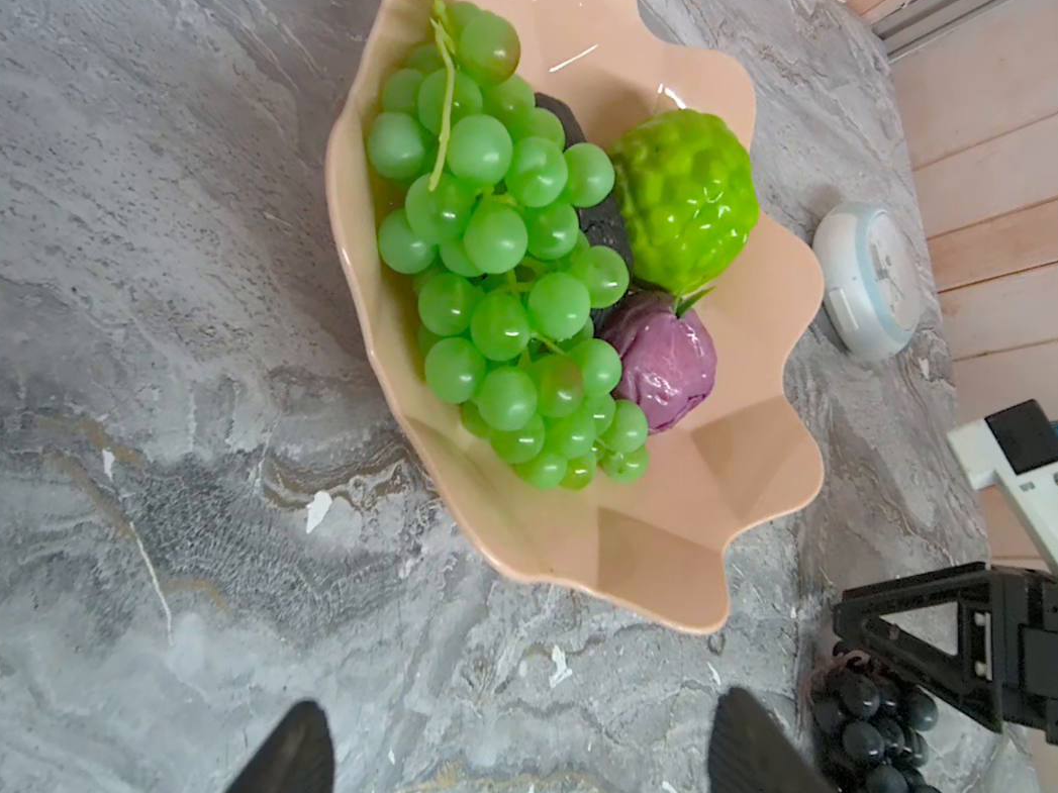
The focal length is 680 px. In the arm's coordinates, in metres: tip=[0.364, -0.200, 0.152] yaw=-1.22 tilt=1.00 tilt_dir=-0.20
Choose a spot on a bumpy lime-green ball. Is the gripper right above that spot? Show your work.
Bumpy lime-green ball: pixel (684, 179)
Going straight down, the gripper lands at: (224, 655)
Error right in the picture ≈ 0.118 m
Error up in the picture ≈ 0.150 m
Picture right, in the arm's axes = (cos(yaw), sin(yaw)) = (cos(-1.22), sin(-1.22)) = (0.344, -0.939)
Picture up, in the arm's axes = (-sin(yaw), cos(yaw)) = (0.939, 0.344)
Move = error right · picture right + error up · picture up = 0.118 · (0.344, -0.939) + 0.150 · (0.939, 0.344) = (0.181, -0.059) m
Target = tip + move = (0.364, -0.200) + (0.181, -0.059) = (0.545, -0.259) m
Length of the move = √(0.181² + (-0.059)²) = 0.190 m
Lined up (within 0.02 m)? 0.190 ≥ 0.02, so no
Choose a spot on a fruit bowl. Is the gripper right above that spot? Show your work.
Fruit bowl: pixel (637, 540)
Going straight down, the gripper lands at: (224, 655)
Error right in the picture ≈ 0.130 m
Error up in the picture ≈ 0.031 m
Picture right, in the arm's axes = (cos(yaw), sin(yaw)) = (cos(-1.22), sin(-1.22)) = (0.344, -0.939)
Picture up, in the arm's axes = (-sin(yaw), cos(yaw)) = (0.939, 0.344)
Move = error right · picture right + error up · picture up = 0.130 · (0.344, -0.939) + 0.031 · (0.939, 0.344) = (0.074, -0.111) m
Target = tip + move = (0.364, -0.200) + (0.074, -0.111) = (0.438, -0.311) m
Length of the move = √(0.074² + (-0.111)²) = 0.133 m
Lined up (within 0.02 m)? 0.133 ≥ 0.02, so no
